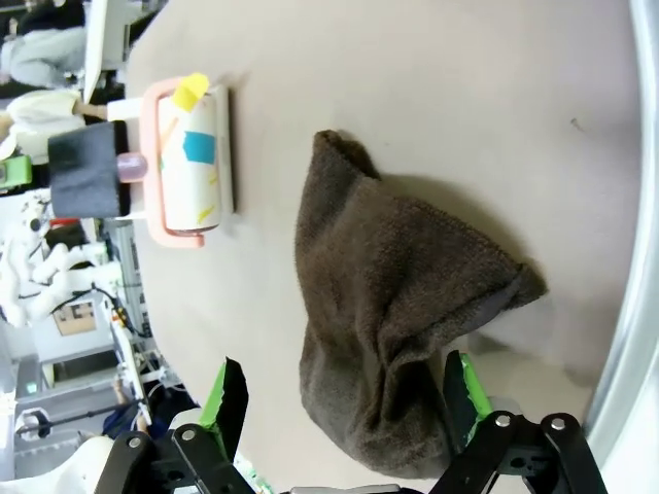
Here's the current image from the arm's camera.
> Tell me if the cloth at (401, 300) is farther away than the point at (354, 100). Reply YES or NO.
NO
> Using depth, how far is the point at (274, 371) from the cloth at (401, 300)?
19.8 centimeters
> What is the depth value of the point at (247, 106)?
26.6 centimeters
